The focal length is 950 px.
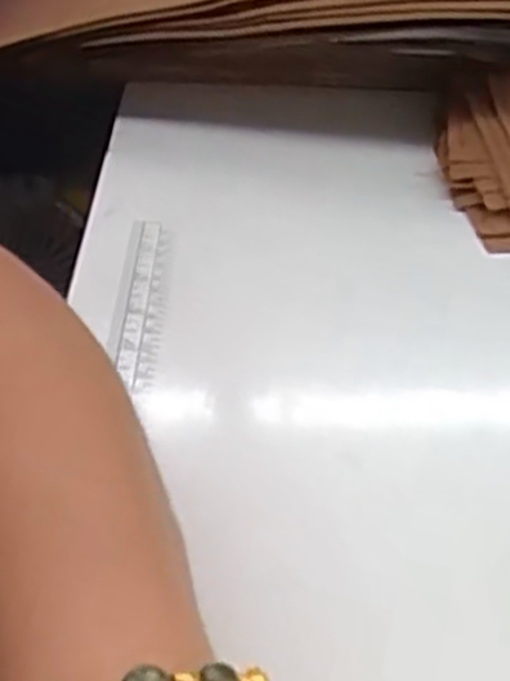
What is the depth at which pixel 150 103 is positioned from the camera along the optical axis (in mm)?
644

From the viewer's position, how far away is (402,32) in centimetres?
57.4

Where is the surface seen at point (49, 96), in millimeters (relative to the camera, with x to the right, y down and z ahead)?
(-152, -180, 697)

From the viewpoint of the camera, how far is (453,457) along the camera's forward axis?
1.825 ft

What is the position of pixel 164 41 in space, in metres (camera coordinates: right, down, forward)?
(-0.055, -0.179, 0.561)

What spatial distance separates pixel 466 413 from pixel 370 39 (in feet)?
0.79

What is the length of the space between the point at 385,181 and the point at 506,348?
115 mm

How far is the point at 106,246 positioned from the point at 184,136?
0.10m

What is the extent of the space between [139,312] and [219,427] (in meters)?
0.17

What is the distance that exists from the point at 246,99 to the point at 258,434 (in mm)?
236

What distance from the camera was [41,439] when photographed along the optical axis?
0.28 m

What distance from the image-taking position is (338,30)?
0.57 m

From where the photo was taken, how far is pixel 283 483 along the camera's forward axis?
23.29 inches

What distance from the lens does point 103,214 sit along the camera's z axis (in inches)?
20.10

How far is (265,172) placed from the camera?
548 millimetres

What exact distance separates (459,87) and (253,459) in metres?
0.26

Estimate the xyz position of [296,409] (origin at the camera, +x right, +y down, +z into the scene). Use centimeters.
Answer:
(2.6, 4.1, 58.0)

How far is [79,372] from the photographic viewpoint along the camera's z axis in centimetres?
30.9
